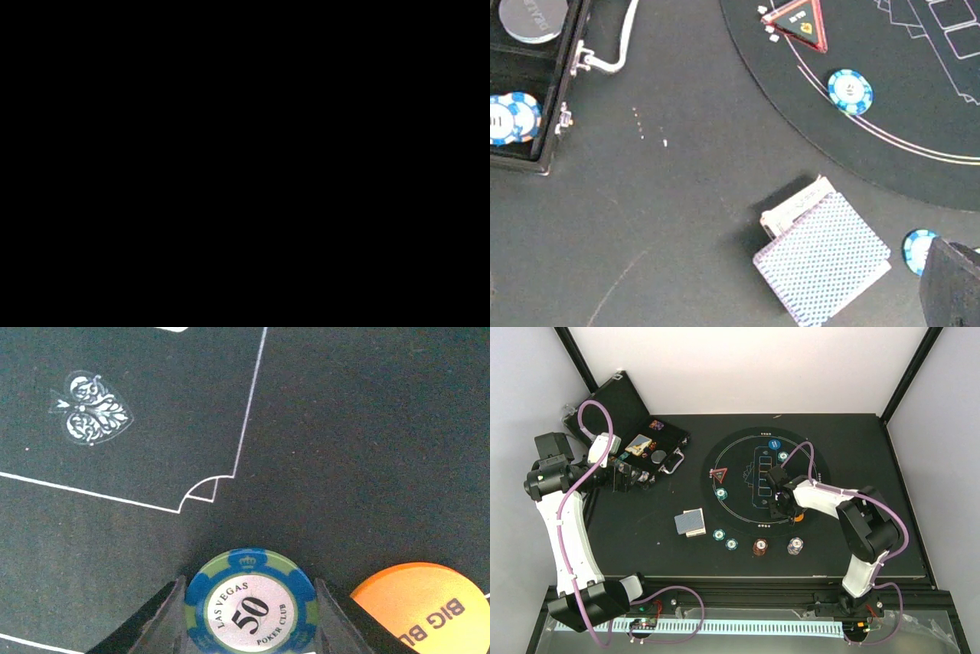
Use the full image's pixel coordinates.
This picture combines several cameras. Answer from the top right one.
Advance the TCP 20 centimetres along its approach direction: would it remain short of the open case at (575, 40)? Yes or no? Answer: Yes.
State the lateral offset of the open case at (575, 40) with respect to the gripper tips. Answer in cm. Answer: Left: 11 centimetres.
